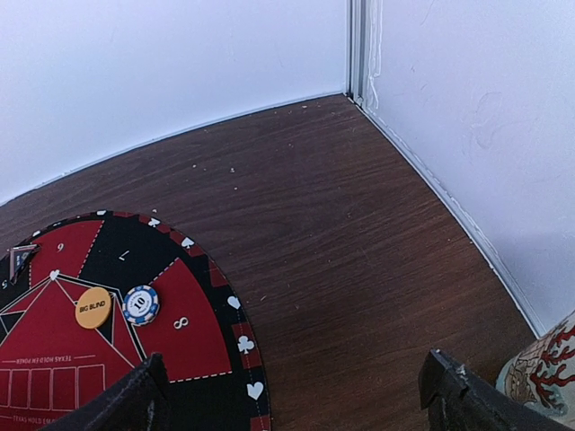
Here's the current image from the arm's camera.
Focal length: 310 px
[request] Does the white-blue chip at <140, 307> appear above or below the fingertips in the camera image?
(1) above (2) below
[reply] 1
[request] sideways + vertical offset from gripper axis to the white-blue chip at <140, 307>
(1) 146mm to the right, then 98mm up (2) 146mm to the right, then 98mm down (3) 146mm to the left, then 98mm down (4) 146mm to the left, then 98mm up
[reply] 3
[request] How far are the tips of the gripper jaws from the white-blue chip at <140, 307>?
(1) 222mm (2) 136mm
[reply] 1
